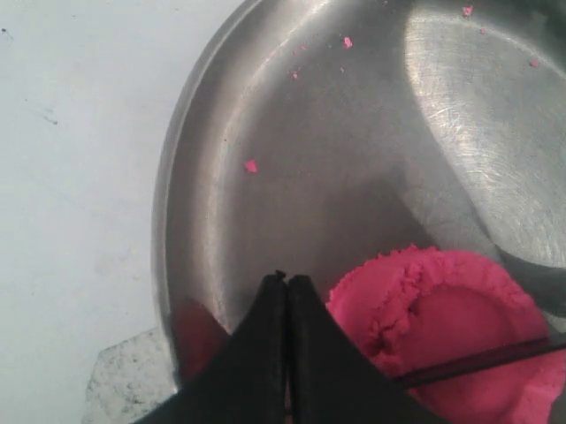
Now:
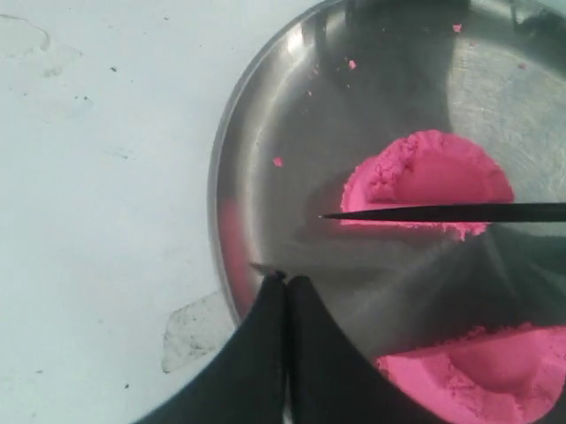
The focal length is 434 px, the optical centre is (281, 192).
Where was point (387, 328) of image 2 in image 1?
hidden
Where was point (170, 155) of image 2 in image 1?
[118, 127]
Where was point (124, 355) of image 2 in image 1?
[27, 410]
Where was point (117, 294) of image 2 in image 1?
[23, 321]
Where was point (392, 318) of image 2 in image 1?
hidden
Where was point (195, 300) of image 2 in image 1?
[138, 334]
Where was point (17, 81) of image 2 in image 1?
out of view
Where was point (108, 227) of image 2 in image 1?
[17, 221]
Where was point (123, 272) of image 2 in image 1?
[35, 289]
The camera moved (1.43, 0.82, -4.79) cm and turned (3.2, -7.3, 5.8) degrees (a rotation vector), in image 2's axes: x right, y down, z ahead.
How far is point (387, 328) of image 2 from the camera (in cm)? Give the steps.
Same point in image 1: hidden, so can't triangulate
Depth ≈ 17.9 cm
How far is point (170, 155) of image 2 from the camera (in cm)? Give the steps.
Same point in image 1: (118, 127)
Lens distortion: small
Corrected for the turn = (118, 127) rotated by (-3.2, 7.3, -5.8) degrees = (175, 167)
Disparity in y = 167 − 155 = 12 px
Pixels from centre = 167 − 192 = -25 px
Depth = (focal length × move down − pixels from centre × move ahead) / disparity = (434 × 0.82 − (-25) × (-4.79)) / 12 = (355.88 − 119.75) / 12 = 236.13 / 12 = 19.7 cm
